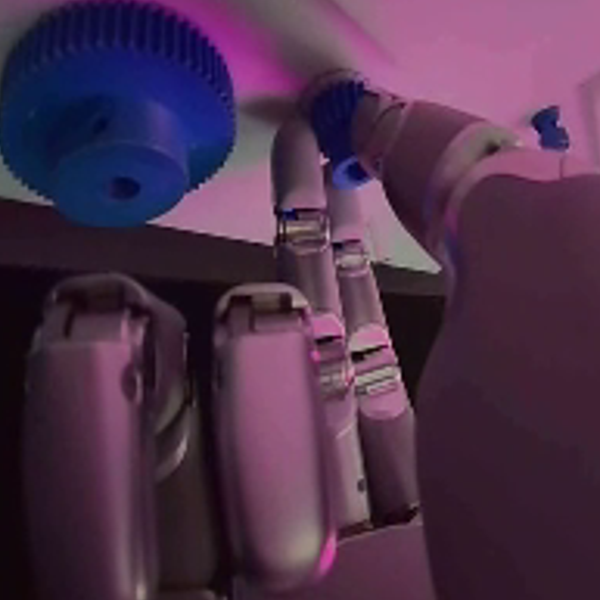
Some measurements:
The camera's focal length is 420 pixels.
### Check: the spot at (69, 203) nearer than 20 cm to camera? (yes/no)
yes

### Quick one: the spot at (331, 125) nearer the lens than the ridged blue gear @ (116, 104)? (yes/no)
no

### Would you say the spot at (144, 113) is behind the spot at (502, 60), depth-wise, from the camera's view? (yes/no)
no

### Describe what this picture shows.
A metallic robot hand pinches a small blue gear between its fingers, with other blue plastic parts on a pale surface, all under pinkish light.

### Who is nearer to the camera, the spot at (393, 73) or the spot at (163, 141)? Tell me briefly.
the spot at (163, 141)

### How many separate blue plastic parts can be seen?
There are three blue plastic parts in view.

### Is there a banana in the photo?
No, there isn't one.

